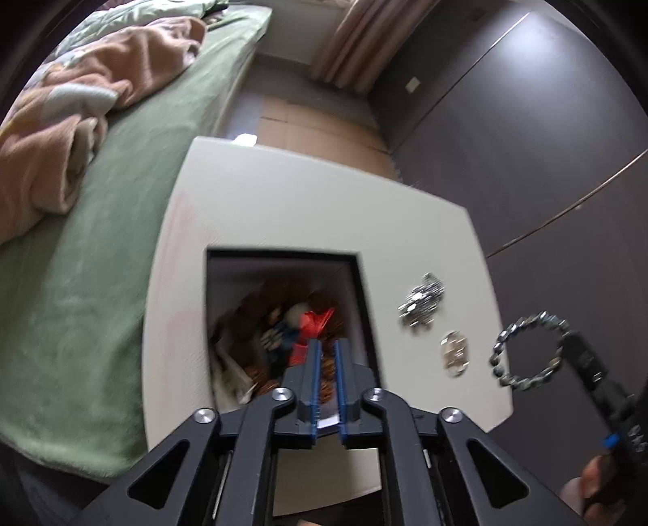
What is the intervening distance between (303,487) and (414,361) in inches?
6.33

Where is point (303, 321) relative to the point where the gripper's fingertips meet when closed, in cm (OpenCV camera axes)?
(-1.5, -0.8, 3.5)

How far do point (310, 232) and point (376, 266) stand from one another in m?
0.078

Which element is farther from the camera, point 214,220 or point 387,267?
point 387,267

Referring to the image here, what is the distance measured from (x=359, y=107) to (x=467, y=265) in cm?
145.7

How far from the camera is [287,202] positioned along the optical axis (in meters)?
0.239

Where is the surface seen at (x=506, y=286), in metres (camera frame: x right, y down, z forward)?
(0.541, 0.016, 0.606)

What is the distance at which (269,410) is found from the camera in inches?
2.62

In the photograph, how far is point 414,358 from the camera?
23.5 centimetres

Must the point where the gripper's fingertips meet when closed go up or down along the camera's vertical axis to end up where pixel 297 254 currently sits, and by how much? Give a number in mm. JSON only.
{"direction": "up", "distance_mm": 52}

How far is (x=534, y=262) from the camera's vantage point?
51.8 centimetres

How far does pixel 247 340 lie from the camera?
0.162 metres

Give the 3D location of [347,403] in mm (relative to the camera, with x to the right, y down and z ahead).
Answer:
(7, 38, 72)

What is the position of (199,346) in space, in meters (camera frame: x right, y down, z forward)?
(-0.091, 0.047, 0.160)

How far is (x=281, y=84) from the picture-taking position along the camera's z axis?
1.092 metres

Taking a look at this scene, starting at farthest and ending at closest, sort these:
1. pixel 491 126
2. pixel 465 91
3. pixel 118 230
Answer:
pixel 465 91 > pixel 491 126 > pixel 118 230

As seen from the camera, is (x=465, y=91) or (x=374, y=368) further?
(x=465, y=91)

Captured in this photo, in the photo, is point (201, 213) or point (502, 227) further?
point (502, 227)

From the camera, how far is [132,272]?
0.155 m

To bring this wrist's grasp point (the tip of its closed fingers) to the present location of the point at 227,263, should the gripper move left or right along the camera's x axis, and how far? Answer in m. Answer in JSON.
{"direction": "left", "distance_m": 0.062}

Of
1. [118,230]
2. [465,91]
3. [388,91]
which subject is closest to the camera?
[118,230]

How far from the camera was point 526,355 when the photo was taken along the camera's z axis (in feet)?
1.675

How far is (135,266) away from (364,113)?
159.3 centimetres

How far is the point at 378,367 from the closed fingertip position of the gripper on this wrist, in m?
0.046

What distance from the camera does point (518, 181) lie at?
0.554m

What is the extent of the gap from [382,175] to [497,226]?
0.609 m

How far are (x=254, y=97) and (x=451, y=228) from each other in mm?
1178
